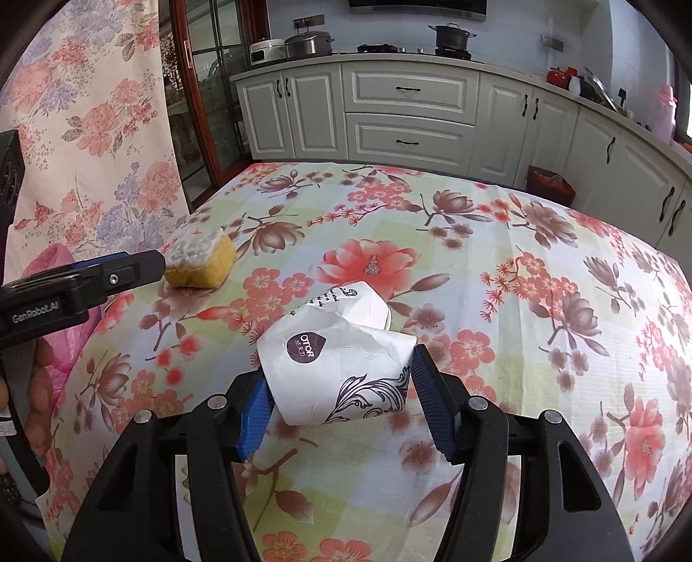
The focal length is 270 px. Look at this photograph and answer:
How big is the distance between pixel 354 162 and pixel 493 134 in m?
0.86

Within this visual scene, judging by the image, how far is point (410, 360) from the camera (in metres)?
0.11

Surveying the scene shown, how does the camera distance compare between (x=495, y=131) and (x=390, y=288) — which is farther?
(x=495, y=131)

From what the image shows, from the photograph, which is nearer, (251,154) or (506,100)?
(506,100)

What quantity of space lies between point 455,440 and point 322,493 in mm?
90

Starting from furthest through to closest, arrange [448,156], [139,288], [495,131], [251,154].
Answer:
[251,154] > [448,156] > [495,131] > [139,288]

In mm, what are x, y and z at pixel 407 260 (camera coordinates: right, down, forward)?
(49, -21, 213)

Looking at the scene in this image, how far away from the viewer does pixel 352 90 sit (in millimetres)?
1194

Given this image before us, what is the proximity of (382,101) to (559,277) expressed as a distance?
4.662ft

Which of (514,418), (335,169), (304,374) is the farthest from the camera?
(335,169)

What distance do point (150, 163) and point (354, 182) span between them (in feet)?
1.63

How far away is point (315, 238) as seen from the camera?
0.24m

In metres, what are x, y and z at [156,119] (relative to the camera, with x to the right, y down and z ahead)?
(-0.433, -0.378, 0.397)

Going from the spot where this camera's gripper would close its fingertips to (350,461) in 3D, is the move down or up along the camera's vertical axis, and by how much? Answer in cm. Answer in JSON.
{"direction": "down", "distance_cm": 5.7}

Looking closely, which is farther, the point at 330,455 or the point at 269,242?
the point at 269,242

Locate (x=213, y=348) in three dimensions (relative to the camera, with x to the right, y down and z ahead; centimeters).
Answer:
(-9.6, 4.5, 17.2)

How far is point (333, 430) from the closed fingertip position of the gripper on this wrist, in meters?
0.04

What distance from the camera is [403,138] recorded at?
132.7 cm

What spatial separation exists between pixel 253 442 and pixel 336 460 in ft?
0.23

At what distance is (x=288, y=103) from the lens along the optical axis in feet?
4.42

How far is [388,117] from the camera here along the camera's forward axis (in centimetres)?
126.0

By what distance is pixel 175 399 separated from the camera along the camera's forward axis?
145mm

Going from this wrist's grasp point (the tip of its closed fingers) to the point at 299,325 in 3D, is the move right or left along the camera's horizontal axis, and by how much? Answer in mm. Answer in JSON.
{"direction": "left", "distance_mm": 21}

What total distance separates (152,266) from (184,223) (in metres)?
0.20

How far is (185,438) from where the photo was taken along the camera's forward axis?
0.06 meters

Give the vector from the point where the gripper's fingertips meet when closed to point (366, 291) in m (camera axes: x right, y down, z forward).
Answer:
(0.008, -0.034, 0.003)

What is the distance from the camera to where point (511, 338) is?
157 mm
